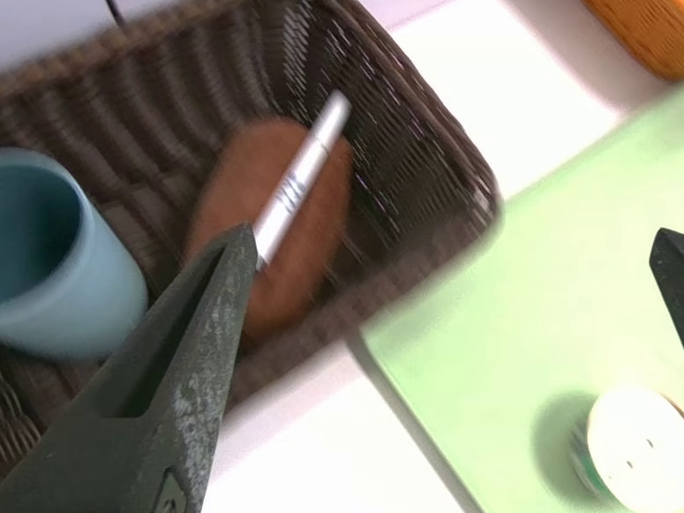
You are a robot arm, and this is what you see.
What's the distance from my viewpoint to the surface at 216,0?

Around 31.0 cm.

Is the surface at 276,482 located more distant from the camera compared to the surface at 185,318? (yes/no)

Yes.

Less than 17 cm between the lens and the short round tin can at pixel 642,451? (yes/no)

No.

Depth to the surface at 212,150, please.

Around 38.5 cm.

